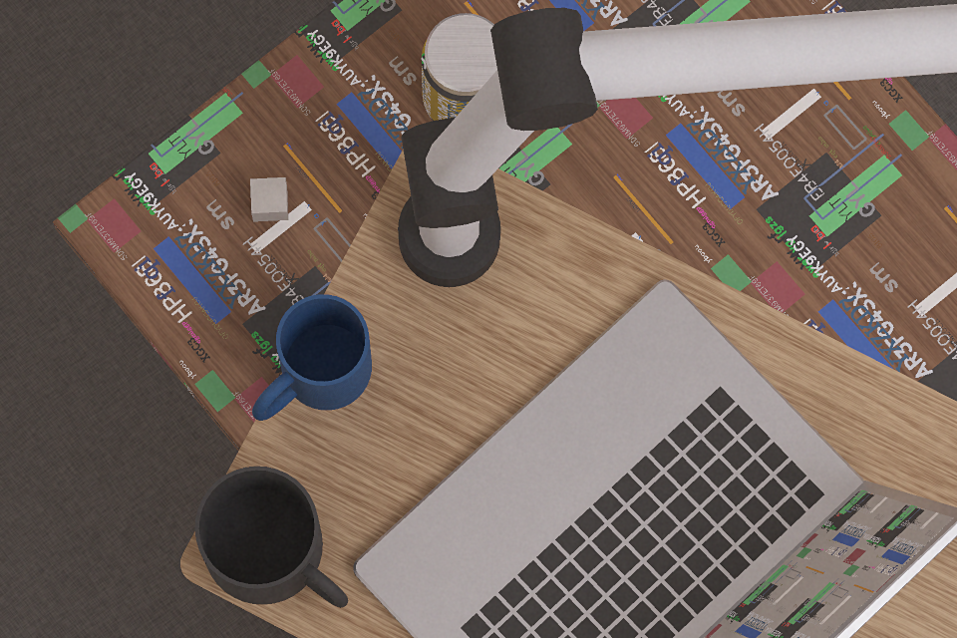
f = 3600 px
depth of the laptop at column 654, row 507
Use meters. Roughly 2.64 m from the viewpoint.
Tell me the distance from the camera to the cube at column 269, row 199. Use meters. 2.67 m from the camera.
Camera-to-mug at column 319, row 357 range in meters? Roughly 2.67 m.
